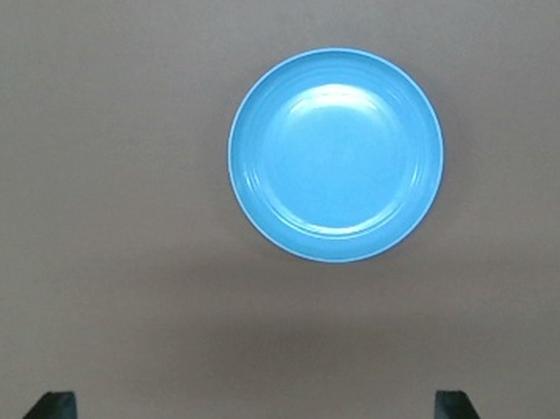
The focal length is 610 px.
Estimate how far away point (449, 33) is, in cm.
56.5
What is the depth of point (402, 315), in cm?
59.4
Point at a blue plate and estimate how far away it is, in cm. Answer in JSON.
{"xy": [333, 141], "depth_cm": 57.2}
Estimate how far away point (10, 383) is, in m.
0.619
